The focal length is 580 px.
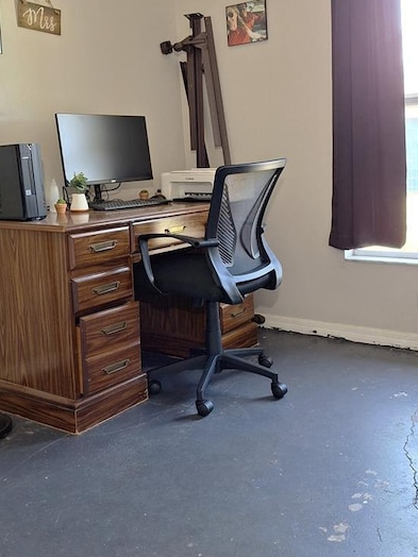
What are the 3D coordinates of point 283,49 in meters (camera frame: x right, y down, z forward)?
(0.43, -1.33, 3.26)

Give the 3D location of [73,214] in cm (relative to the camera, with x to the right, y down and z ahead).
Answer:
(-60, -29, 263)

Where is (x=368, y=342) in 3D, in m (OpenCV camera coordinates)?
(0.89, 0.36, 3.22)

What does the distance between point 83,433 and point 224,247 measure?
0.94 m

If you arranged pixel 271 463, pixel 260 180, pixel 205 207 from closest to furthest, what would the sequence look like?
pixel 271 463 < pixel 260 180 < pixel 205 207

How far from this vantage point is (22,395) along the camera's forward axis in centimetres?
256

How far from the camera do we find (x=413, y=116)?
293cm

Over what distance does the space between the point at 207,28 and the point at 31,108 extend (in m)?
1.28

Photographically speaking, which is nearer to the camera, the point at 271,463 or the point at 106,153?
the point at 271,463

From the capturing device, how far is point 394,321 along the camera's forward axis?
3144 millimetres

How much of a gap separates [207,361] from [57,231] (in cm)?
92

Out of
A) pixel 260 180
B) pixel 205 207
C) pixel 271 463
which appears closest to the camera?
pixel 271 463

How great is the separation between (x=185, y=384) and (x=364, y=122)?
5.33 feet

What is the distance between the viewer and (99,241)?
2.39 metres

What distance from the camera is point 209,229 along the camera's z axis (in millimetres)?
2397

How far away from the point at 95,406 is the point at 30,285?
22.2 inches

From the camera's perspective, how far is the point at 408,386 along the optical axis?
2.61 metres

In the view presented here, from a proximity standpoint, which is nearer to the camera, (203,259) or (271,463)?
(271,463)

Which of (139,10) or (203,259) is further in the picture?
(139,10)

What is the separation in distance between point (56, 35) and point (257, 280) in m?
1.66

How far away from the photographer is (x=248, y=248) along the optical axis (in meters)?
2.60

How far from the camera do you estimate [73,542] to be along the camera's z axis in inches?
68.3

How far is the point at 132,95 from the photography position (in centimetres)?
342
